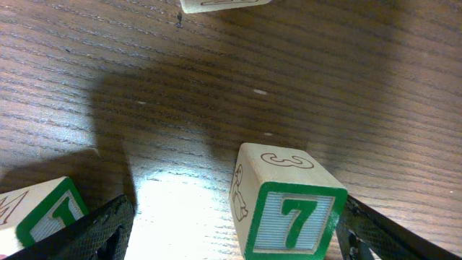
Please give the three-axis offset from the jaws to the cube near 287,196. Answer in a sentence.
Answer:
Go 0.7 in right, 0.8 in up and 0.5 in back.
